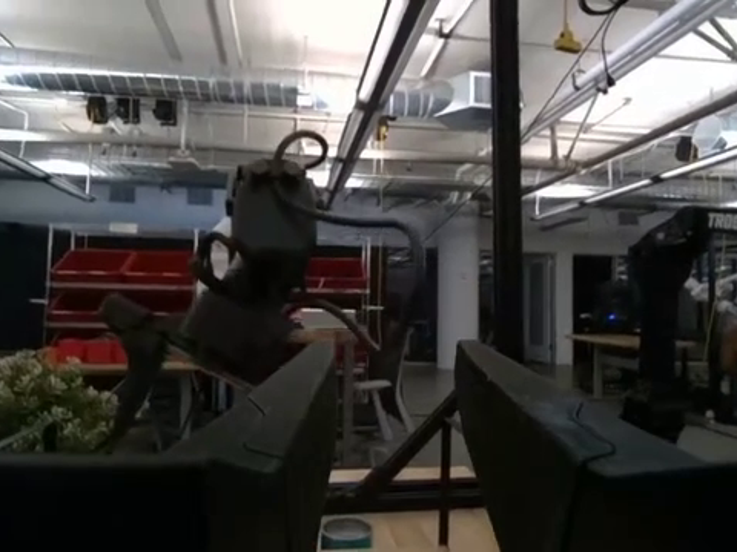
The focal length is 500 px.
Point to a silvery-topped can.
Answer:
(346, 532)

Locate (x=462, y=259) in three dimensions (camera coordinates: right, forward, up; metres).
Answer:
(0.943, 5.008, 0.161)

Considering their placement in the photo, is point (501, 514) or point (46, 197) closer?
point (501, 514)

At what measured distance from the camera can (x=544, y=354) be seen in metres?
4.683

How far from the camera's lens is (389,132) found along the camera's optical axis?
4266mm

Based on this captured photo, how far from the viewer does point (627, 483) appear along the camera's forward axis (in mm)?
53

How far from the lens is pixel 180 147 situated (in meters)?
4.131

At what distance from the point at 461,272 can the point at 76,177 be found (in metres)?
3.713

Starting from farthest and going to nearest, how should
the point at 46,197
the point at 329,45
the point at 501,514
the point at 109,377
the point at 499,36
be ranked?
the point at 46,197 → the point at 329,45 → the point at 109,377 → the point at 499,36 → the point at 501,514

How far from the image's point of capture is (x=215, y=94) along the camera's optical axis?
347.4 cm

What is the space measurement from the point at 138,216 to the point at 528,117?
347.0 centimetres

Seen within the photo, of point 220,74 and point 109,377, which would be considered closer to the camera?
point 109,377

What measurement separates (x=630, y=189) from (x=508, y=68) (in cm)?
445.9

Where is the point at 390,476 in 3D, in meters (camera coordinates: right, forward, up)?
(0.033, 0.739, -0.299)

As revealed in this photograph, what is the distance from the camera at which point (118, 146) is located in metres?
4.236

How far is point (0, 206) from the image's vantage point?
4.298m

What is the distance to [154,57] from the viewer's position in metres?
3.373

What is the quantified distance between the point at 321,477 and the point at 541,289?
5018mm
